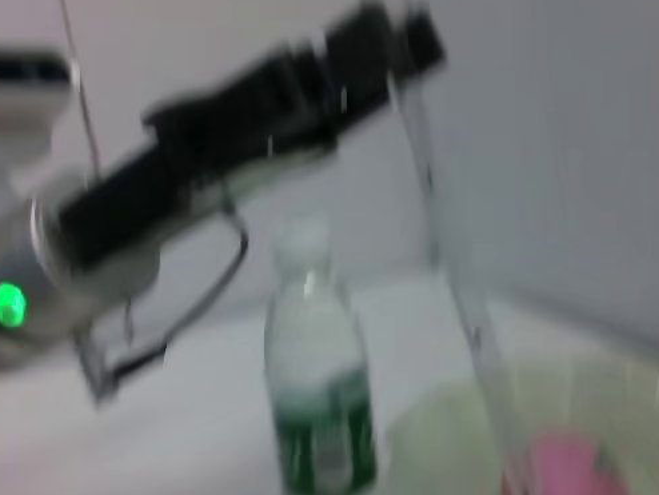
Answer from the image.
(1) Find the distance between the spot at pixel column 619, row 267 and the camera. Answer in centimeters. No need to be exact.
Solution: 68 centimeters
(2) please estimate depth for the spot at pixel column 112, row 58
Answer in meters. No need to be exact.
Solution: 0.80 meters
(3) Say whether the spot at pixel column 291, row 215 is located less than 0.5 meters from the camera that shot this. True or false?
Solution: false
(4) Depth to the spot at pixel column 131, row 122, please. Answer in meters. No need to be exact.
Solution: 0.82 meters
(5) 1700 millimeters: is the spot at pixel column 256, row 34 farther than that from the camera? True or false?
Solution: false
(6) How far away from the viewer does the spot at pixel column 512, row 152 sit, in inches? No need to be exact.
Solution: 31 inches
